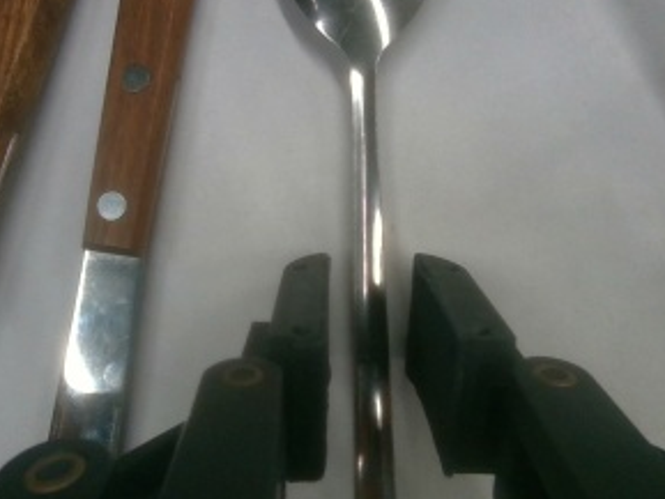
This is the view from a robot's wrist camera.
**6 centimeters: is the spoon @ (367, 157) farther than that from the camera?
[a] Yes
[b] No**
[a] Yes

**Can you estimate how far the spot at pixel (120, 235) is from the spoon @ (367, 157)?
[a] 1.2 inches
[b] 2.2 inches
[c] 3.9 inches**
[b] 2.2 inches

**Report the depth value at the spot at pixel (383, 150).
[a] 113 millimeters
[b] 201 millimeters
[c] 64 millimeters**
[a] 113 millimeters

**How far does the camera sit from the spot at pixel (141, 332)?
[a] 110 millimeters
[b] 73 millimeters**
[a] 110 millimeters

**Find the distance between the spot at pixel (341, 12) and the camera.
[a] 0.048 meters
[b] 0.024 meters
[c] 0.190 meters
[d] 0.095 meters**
[d] 0.095 meters

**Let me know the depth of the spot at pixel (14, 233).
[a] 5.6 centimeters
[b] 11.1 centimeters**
[b] 11.1 centimeters

